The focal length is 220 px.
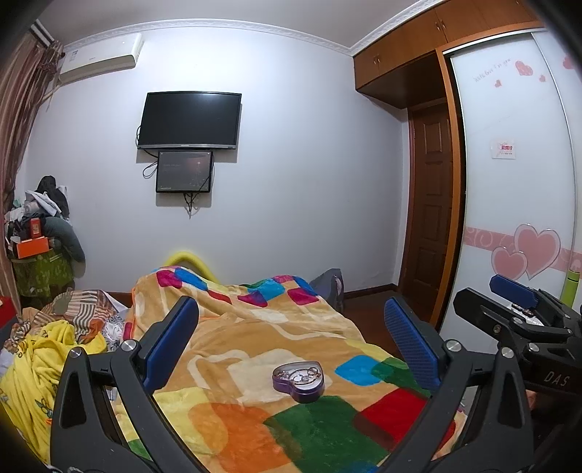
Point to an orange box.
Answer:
(32, 247)

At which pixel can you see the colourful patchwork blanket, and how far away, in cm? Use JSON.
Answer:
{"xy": [254, 338], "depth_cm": 49.5}

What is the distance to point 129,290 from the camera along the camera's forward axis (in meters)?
1.357

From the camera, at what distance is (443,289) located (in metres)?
1.073

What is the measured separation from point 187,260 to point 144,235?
1.233 ft

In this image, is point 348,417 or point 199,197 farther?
point 199,197

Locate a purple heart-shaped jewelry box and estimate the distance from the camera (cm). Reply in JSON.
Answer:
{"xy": [298, 376], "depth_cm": 37.3}

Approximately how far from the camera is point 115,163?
1.190m

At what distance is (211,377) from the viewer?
0.356 metres

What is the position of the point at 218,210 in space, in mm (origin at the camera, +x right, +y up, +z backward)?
(-523, 178, -1541)

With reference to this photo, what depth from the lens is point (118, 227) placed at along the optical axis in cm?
127.4

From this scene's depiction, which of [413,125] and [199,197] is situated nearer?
[199,197]

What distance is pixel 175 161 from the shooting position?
4.270 ft

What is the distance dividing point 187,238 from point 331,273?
112.0cm

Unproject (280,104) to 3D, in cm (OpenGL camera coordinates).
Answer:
(-8.9, 103.5, -156.7)

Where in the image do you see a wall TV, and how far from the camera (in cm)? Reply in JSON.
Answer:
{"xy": [189, 120], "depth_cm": 128.6}

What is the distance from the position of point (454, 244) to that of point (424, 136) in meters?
1.386

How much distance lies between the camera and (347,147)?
1842 mm

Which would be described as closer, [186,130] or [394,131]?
[186,130]

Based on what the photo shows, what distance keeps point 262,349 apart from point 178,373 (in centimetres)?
20.1

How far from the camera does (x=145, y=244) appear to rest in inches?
54.08
